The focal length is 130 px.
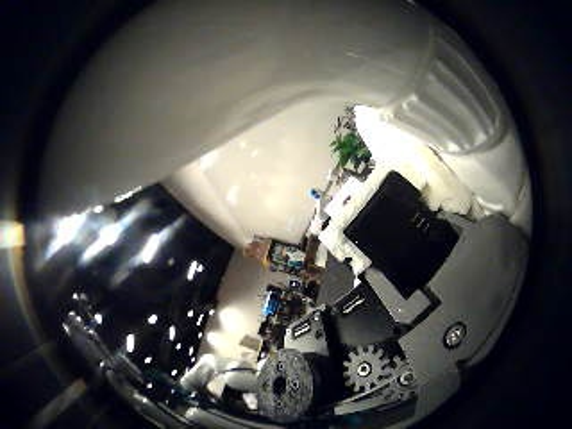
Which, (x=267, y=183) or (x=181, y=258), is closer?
(x=267, y=183)

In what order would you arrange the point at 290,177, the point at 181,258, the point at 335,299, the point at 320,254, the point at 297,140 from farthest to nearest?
the point at 181,258, the point at 320,254, the point at 290,177, the point at 297,140, the point at 335,299

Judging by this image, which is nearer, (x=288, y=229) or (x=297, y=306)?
(x=288, y=229)

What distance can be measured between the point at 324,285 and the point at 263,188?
102.6 cm

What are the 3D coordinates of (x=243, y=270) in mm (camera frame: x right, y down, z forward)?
(-1802, 2584, 5525)

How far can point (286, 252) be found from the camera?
168.5cm

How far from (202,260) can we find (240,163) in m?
4.54

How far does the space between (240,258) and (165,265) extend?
336.0 cm

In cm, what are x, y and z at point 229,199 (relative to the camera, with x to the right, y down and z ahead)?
(-75.1, -16.7, 176.1)

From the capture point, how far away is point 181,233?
10.816ft

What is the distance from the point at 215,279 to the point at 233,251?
154.7 centimetres

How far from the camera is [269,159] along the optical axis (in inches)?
41.19

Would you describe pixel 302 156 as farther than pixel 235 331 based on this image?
No

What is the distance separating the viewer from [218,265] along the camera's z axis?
516.7 cm

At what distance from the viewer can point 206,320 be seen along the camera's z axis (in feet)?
14.08

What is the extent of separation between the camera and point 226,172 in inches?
51.81

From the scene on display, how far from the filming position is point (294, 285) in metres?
4.56

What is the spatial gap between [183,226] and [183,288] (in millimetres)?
2095

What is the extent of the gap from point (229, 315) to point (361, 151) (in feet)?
21.97

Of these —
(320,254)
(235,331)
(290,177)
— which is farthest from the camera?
(235,331)

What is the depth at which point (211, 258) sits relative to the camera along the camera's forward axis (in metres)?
4.70

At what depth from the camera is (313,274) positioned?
1609 mm

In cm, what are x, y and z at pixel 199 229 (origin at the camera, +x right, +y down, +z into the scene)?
(-280.8, 59.0, 397.9)
